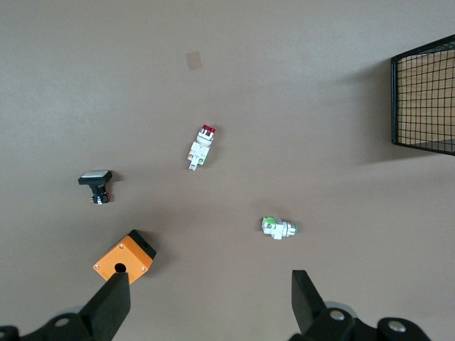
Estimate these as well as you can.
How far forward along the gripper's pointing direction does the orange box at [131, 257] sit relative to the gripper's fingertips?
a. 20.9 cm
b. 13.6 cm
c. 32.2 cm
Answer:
c
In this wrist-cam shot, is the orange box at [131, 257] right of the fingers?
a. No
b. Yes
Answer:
a
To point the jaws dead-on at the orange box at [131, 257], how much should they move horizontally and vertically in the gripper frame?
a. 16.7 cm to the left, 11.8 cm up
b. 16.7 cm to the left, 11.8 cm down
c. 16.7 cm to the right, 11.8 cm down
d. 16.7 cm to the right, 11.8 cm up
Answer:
b
